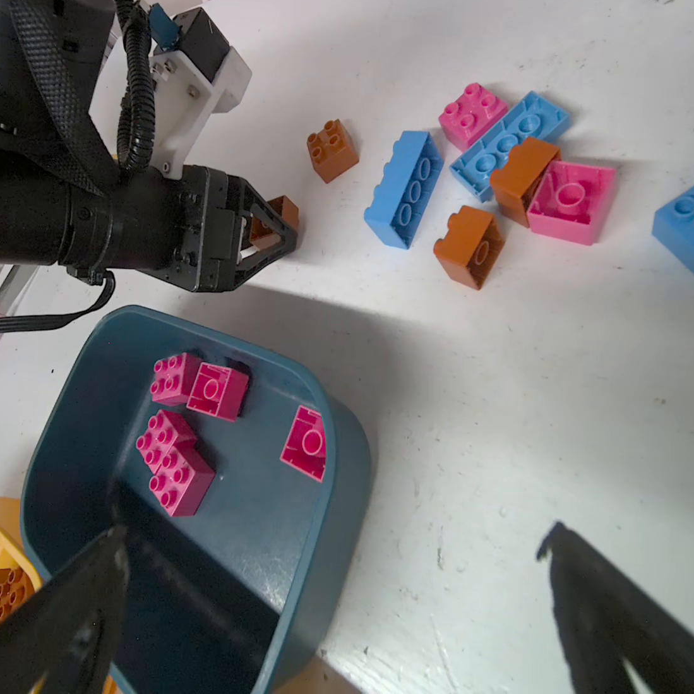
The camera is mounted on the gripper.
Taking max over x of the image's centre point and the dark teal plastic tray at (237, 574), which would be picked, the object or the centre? The centre
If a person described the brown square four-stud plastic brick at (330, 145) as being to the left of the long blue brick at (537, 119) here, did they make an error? No
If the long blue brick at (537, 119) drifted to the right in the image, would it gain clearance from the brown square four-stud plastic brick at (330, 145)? Yes
